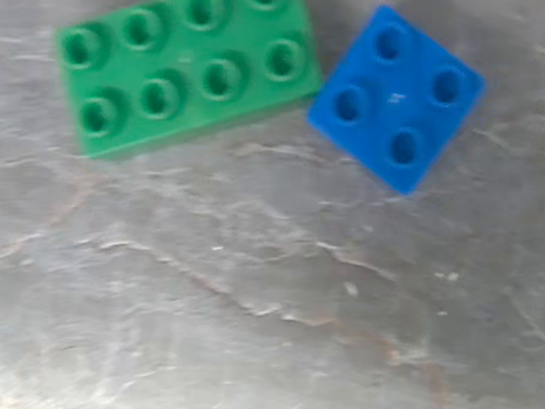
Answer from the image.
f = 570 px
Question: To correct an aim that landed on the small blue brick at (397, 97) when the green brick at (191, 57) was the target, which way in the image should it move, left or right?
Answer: left

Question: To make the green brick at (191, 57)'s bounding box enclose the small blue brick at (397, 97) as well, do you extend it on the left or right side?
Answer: right

